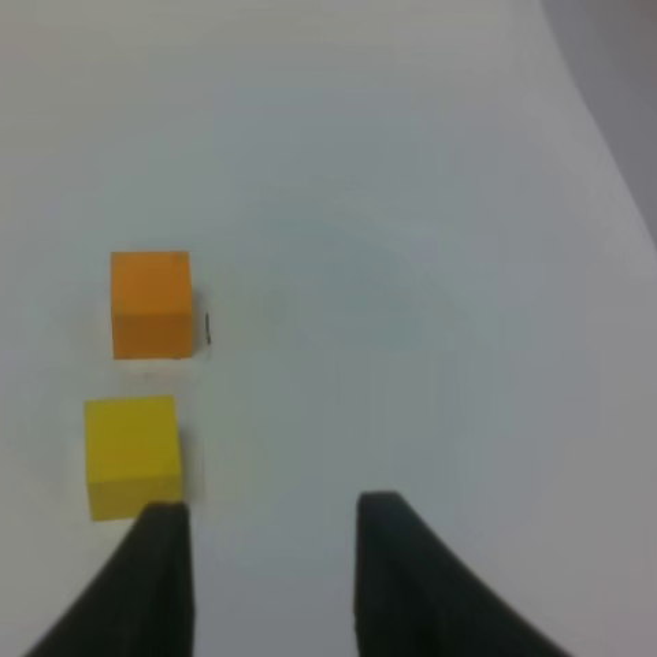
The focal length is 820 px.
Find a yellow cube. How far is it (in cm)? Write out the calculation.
Position in the image: (133, 451)
Opposite edges: (127, 399), (137, 513)
Size in pixels = √((137 − 127)² + (513 − 399)²) = 114 px
Real size ≈ 5.0 cm
Depth = focal length × real size / size in pixels = 820 × 5.0 / 114 = 36.0 cm
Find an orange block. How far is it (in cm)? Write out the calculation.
Position in the image: (151, 288)
Opposite edges: (151, 252), (151, 357)
Size in pixels = 357 − 252 = 105 px
Real size ≈ 5.3 cm
Depth = focal length × real size / size in pixels = 820 × 5.3 / 105 = 41.4 cm
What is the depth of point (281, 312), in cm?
44.8
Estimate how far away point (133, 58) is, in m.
0.578
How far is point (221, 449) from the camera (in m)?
0.392
